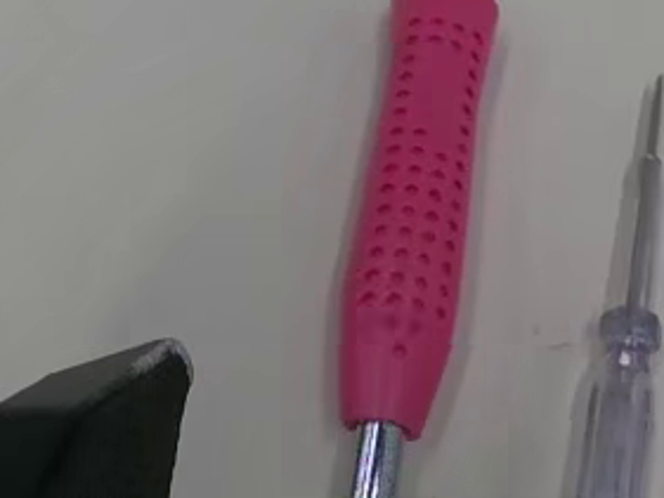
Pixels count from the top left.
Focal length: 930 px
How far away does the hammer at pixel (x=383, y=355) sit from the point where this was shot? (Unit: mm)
165 mm.
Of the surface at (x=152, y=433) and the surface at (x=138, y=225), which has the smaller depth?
The surface at (x=152, y=433).
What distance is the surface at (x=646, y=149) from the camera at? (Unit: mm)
202 mm.
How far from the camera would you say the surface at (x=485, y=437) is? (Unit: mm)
171 mm.
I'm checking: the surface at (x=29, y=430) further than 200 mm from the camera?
No.
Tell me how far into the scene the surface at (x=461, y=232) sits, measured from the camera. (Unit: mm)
180 mm.
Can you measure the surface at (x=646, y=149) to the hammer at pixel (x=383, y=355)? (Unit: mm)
83 mm.
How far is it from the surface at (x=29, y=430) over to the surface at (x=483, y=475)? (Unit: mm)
111 mm.
